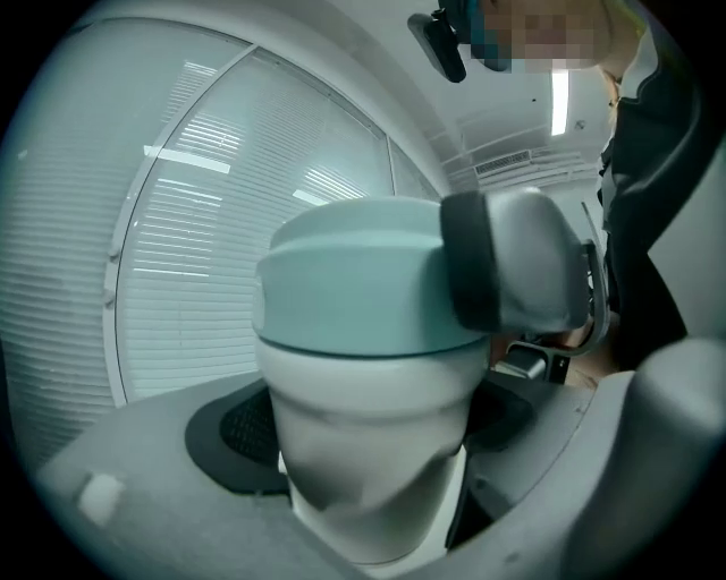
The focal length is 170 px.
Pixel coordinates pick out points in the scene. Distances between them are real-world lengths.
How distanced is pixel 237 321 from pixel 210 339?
0.264ft

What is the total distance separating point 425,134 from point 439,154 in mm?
448

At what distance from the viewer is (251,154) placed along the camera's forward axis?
404 mm

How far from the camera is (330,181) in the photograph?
0.65 meters

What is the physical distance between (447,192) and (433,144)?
768 millimetres

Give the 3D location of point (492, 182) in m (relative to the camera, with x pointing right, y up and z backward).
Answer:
(1.968, 1.616, -2.022)

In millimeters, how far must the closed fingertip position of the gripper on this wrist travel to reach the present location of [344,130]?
1130

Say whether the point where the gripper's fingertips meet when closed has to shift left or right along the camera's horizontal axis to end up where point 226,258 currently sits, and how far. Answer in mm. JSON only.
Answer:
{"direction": "left", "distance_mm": 359}

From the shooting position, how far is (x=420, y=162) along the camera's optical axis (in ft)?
4.93

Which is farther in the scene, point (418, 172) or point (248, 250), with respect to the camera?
point (418, 172)

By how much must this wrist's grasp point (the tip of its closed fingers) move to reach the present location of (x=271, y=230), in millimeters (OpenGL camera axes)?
(-285, 224, -350)

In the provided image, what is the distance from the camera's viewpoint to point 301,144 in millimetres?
547

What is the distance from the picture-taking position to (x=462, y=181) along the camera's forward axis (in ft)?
8.19

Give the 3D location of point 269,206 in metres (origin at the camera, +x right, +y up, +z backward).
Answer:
(-0.291, 0.248, -0.455)

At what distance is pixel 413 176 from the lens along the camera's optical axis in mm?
1339

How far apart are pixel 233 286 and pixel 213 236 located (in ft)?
0.45

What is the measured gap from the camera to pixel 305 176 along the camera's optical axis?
1.831 ft

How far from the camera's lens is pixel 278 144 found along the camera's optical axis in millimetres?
473

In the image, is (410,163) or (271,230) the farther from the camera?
(410,163)

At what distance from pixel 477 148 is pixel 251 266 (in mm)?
3128

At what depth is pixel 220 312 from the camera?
342 mm

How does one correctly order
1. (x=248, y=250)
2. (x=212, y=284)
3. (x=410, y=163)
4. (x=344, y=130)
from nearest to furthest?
(x=212, y=284) < (x=248, y=250) < (x=344, y=130) < (x=410, y=163)

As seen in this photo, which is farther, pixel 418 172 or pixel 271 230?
pixel 418 172

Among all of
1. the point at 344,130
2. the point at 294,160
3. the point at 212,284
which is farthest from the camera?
the point at 344,130

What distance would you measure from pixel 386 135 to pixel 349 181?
0.79 metres

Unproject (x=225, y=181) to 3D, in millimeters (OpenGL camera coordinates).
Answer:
(-389, 296, -353)
